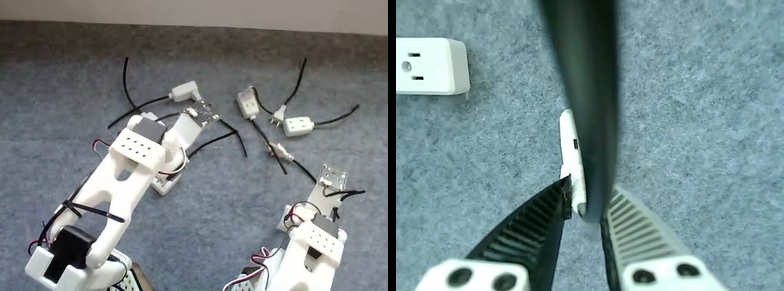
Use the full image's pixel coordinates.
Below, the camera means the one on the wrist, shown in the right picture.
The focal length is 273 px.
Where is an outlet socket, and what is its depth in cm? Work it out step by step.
Pixel: (429, 67)
Edges: (432, 37), (432, 94)
Size in pixels = 94 - 37 = 57 px
Actual size ≈ 2.9 cm
Depth = focal length × actual size / size in pixels = 273 × 2.9 / 57 = 13.9 cm
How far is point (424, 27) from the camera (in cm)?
15.8
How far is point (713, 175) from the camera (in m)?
0.177
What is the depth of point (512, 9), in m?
0.151
